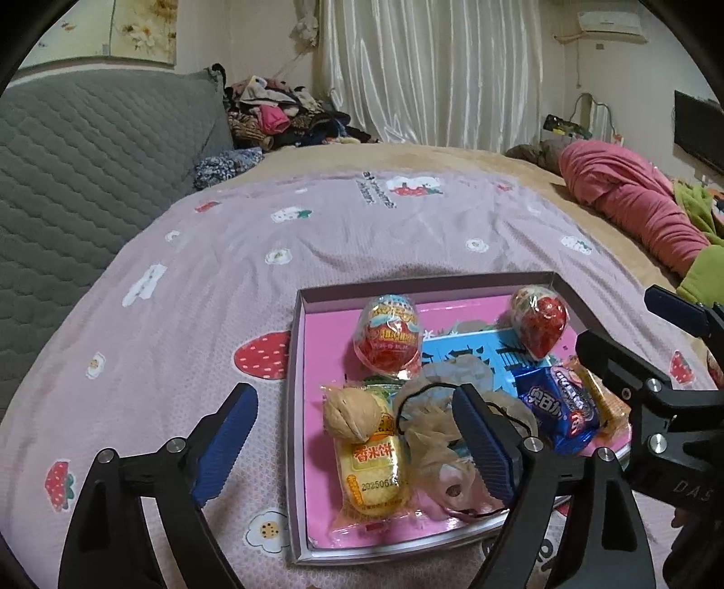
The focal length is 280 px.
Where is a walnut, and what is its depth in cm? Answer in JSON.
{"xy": [351, 415], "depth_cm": 14.5}
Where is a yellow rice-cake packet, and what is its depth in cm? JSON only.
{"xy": [373, 467], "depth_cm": 14.3}
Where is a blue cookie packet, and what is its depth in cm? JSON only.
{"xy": [557, 410], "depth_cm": 13.9}
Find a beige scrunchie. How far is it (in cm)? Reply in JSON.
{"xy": [435, 435], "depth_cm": 14.1}
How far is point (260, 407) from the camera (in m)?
0.204
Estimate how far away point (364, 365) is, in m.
0.231
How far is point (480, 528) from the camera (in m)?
0.118
